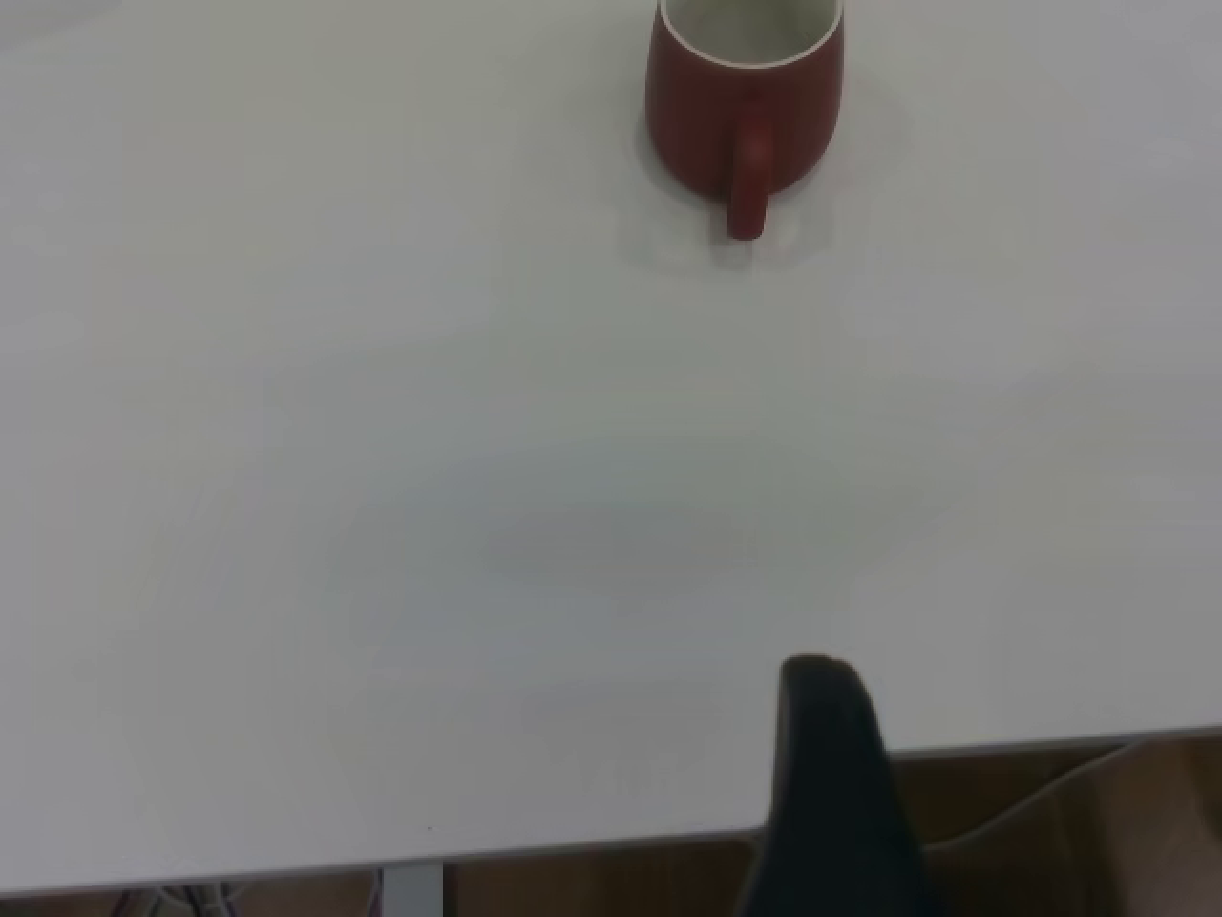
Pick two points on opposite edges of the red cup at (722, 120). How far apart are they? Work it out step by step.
Physical span: about 8.7 cm
Edge pixels: (648, 120), (835, 120)
Apparent span = 835 - 648 = 187 px
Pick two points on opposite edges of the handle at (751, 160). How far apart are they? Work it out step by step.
Physical span: about 6.2 cm
Edge pixels: (746, 240), (756, 106)
Apparent span = sqrt((756 - 746)^2 + (240 - 106)^2) = 134 px
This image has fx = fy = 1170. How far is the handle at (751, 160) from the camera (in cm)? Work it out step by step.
Depth = focal length * physical span / apparent span = 1170 * 6.2 / 134 = 54.1 cm
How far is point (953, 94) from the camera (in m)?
0.595
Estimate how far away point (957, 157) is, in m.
0.579
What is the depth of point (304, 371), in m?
0.538
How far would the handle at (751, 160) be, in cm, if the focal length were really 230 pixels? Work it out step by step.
Depth = focal length * physical span / apparent span = 230 * 6.2 / 134 = 10.6 cm
